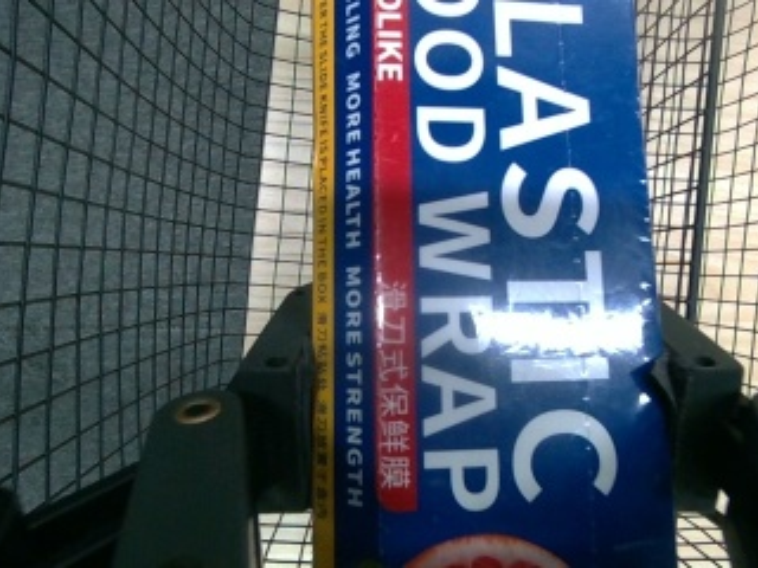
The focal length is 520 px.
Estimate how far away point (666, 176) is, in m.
0.317
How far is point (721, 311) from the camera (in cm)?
32.3
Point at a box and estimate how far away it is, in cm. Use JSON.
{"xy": [493, 448], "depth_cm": 7.1}
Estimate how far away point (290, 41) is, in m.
0.298
